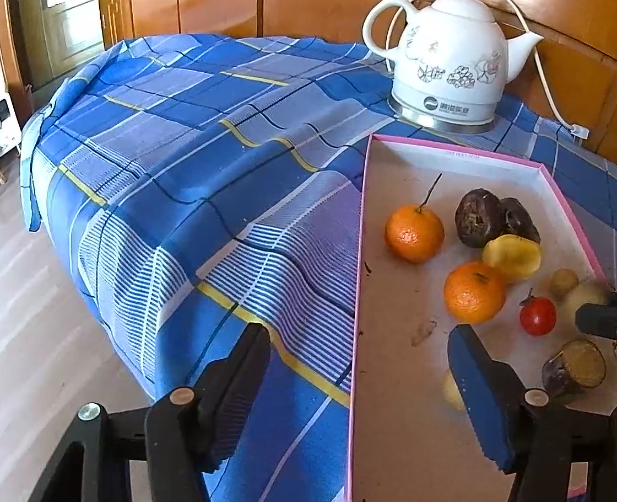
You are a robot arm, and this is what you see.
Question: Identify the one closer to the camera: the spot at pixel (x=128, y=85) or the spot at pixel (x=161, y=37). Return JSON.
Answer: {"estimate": "spot at pixel (x=128, y=85)"}

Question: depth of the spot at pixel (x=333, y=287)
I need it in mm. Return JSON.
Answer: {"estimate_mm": 222}

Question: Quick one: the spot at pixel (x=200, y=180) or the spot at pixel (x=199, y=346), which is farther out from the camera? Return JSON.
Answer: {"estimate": "spot at pixel (x=200, y=180)"}

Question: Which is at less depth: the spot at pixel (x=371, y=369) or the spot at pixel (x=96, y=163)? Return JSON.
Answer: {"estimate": "spot at pixel (x=371, y=369)"}

